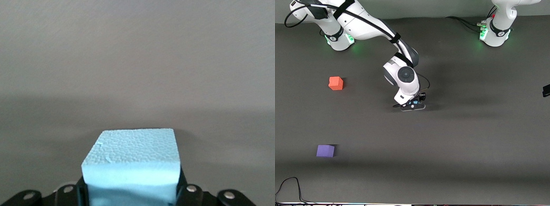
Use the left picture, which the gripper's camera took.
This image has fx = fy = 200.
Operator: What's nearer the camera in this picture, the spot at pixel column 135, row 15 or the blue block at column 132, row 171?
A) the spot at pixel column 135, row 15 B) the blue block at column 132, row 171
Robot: B)
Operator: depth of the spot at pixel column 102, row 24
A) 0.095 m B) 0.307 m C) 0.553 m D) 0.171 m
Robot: D)
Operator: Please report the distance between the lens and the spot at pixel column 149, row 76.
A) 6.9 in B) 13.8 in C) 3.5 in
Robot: A)
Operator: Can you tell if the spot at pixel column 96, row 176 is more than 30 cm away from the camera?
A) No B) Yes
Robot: A)
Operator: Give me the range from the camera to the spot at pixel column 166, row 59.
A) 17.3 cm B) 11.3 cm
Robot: A)
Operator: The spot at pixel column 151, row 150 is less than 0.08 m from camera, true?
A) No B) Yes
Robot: A)
